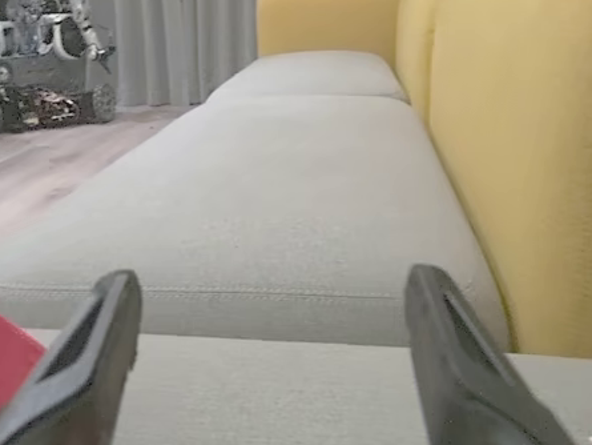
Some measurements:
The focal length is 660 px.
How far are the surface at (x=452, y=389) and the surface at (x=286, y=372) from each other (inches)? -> 12.8 in
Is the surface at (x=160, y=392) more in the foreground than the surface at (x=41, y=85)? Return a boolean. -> true
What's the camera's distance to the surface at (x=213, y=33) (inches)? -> 148.5 in
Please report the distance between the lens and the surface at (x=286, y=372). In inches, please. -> 15.7 in
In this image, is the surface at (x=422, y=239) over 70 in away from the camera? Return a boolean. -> false
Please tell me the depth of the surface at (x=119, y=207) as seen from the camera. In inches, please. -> 30.5 in
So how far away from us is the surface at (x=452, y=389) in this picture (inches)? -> 3.2 in
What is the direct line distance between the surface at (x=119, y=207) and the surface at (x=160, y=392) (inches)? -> 17.2 in
